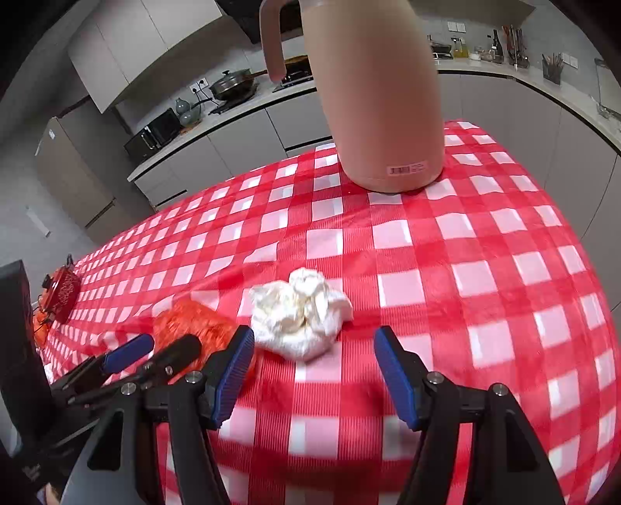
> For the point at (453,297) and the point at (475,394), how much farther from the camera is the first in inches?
Roughly 3.6 inches.
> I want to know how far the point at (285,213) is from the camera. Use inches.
The camera is 10.9 inches from the point at (285,213).
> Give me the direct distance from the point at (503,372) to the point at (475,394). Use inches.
approx 3.4 inches
